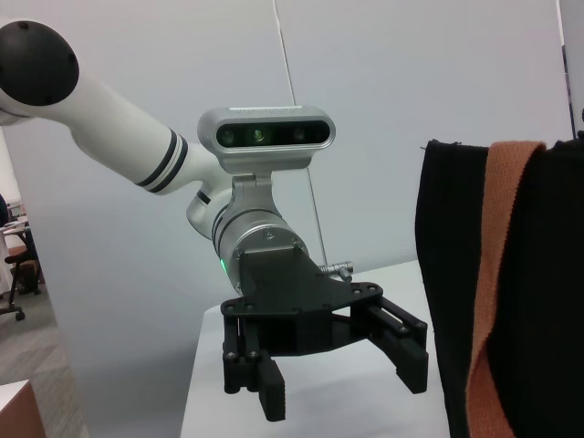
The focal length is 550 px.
From the camera's point of view, is the spot at pixel (78,233) or the bag seen at (538,292) farther away?
The spot at pixel (78,233) is the farther one.
Can you tell me whether the spot at pixel (459,361) or the spot at pixel (490,15) is closer to the camera?
It's the spot at pixel (459,361).
Does the spot at pixel (31,369) or the spot at pixel (372,241) sit farther from the camera?
I think the spot at pixel (31,369).
How far off is the spot at pixel (157,388) from whoever took this picture?
82.9 centimeters or so.
how far is the bag seen at (538,292) from the spot at pixel (78,233) in real life
~67.3 centimeters
Estimate how far from the lens the spot at pixel (96,66) is.
Maybe 74.3 centimeters.
